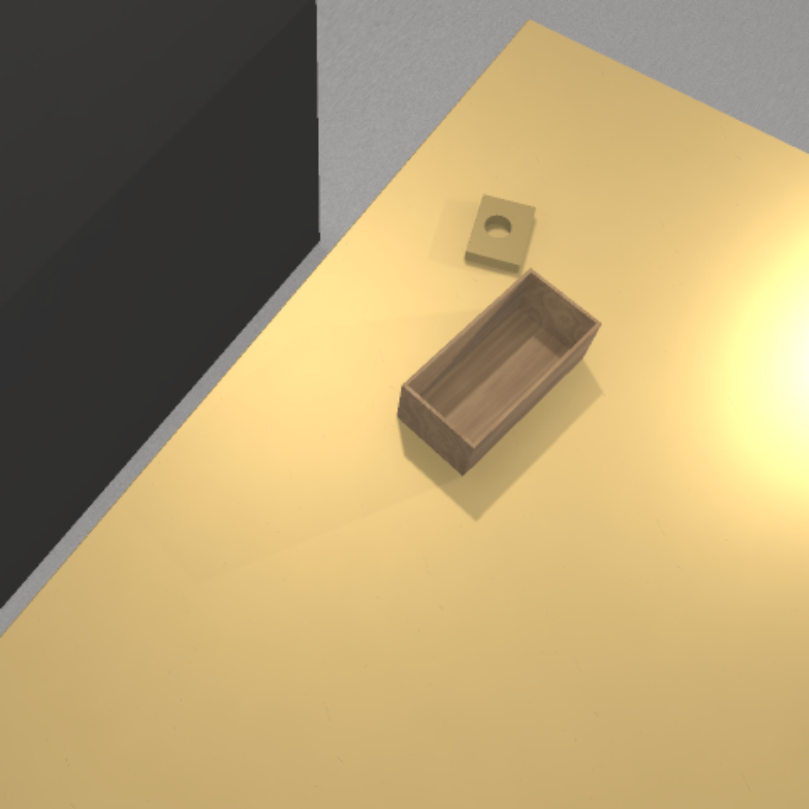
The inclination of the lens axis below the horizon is 64°.
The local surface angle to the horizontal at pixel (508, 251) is 1°.
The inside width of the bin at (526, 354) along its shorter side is 9 cm.
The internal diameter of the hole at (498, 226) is 3 cm.
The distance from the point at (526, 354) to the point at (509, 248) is 13 cm.
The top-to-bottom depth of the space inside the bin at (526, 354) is 7 cm.
